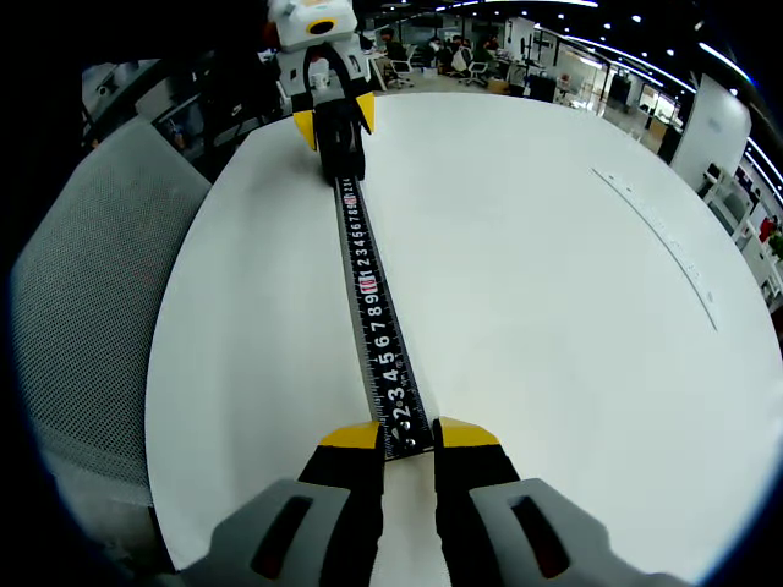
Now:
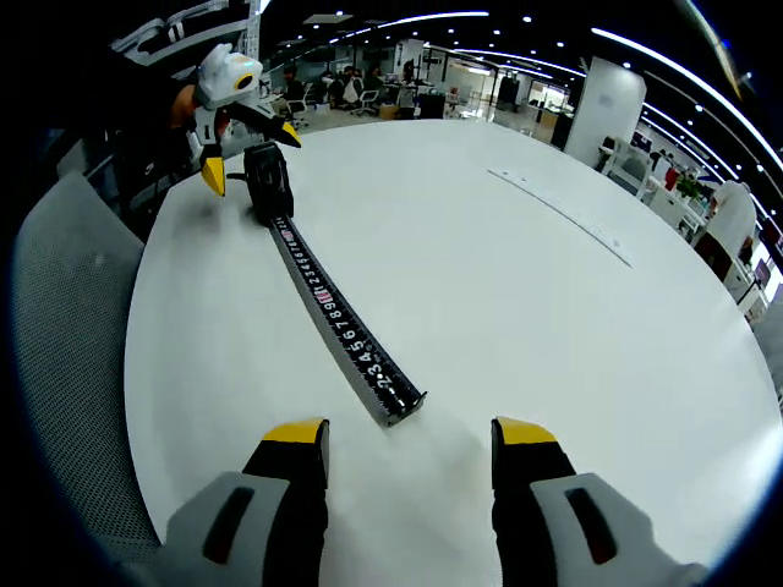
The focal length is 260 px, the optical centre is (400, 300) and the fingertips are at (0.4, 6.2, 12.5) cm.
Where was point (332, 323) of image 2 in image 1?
[366, 322]
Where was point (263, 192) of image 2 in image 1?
[331, 150]
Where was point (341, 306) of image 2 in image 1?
[385, 302]
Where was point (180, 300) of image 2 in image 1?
[229, 251]
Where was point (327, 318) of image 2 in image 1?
[362, 314]
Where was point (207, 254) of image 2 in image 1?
[268, 206]
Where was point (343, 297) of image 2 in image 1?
[388, 291]
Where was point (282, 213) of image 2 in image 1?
[350, 174]
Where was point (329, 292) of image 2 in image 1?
[376, 281]
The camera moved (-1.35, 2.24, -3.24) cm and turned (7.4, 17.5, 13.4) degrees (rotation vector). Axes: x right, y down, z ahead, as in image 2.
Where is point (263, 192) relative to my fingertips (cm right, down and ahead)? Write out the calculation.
Match in image 1: (331, 150)
Lens distortion: too large to triangulate
Depth ≈ 24.1 cm
Right of the camera ≈ -15.1 cm
Down from the camera ≈ -11.9 cm
From the fingertips = (right, down, depth) - fingertips = (-15.1, -11.9, 24.1) - (0.4, 6.2, 12.5) = (-15.5, -18.1, 11.6) cm
If I closed now, would that point be between the fingertips? no
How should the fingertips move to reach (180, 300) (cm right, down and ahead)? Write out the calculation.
Match in image 1: (229, 251)
Lens distortion: too large to triangulate
Depth ≈ 18.5 cm
Right of the camera ≈ -21.3 cm
Down from the camera ≈ 0.0 cm
From the fingertips = (right, down, depth) - fingertips = (-21.3, 0.0, 18.5) - (0.4, 6.2, 12.5) = (-21.7, -6.2, 6.0) cm
If I closed now, would that point be between the fingertips? no
